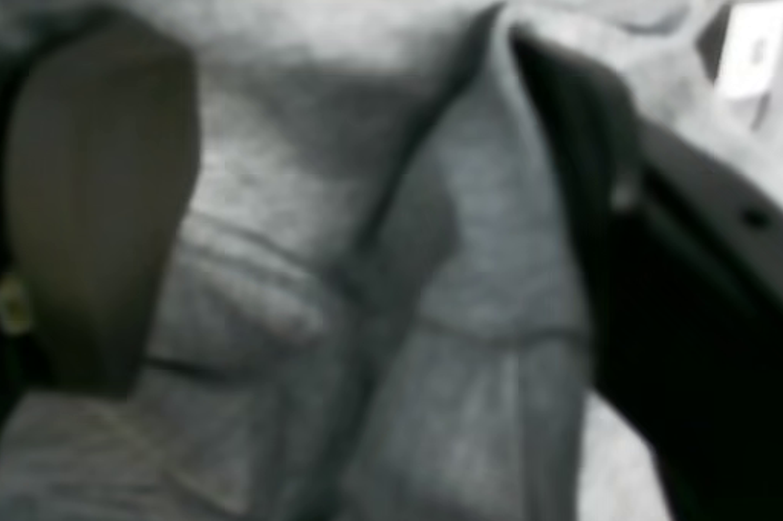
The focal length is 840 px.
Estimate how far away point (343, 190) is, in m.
0.109
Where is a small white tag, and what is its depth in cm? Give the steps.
Location: (754, 32)
Opposite edges: (740, 98), (762, 2)
Size in pixels = √((762 − 740)² + (98 − 2)²) = 98 px
Real size ≈ 1.4 cm
Distance from the camera = focal length × real size ÷ size in pixels = 840 × 1.4 ÷ 98 = 12.0 cm
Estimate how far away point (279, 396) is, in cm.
11.1
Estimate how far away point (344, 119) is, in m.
0.105
